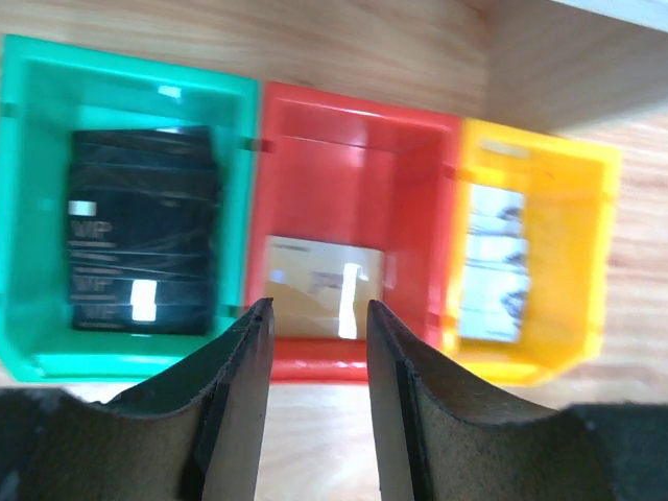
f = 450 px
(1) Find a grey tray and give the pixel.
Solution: I can't see the grey tray here.
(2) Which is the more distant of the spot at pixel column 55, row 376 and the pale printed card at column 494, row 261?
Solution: The pale printed card at column 494, row 261.
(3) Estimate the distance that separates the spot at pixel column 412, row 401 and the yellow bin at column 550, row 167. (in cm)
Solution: 29.7 cm.
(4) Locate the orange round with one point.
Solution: No orange round in view, so I can't say.
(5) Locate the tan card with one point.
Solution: column 324, row 287
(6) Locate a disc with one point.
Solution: I can't find the disc in this picture.
